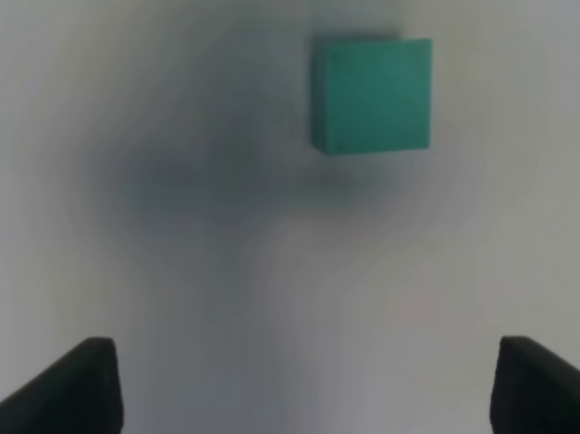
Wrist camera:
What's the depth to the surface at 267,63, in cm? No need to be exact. Somewhere near 24 cm.
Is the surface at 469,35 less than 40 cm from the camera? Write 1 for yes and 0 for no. 1
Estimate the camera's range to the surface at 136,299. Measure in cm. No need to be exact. Its depth is about 25 cm.
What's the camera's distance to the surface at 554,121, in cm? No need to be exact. Close to 26 cm.
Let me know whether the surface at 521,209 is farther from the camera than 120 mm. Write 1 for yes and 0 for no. 1
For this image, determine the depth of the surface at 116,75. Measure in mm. Close to 230 mm.
